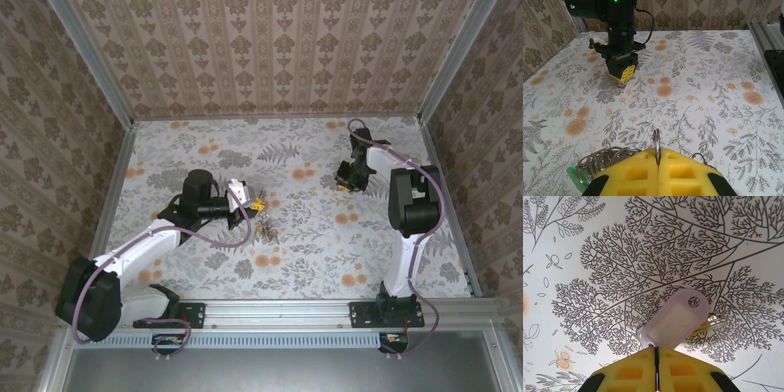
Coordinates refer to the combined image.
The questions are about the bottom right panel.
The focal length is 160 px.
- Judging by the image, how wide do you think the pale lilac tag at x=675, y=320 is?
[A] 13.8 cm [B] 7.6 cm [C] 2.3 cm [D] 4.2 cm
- [C] 2.3 cm
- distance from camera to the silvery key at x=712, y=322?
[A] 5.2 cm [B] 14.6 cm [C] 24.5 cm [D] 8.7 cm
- [D] 8.7 cm
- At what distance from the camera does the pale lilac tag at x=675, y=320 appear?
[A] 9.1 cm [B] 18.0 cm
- [A] 9.1 cm
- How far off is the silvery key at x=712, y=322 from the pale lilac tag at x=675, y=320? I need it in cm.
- 2.0 cm
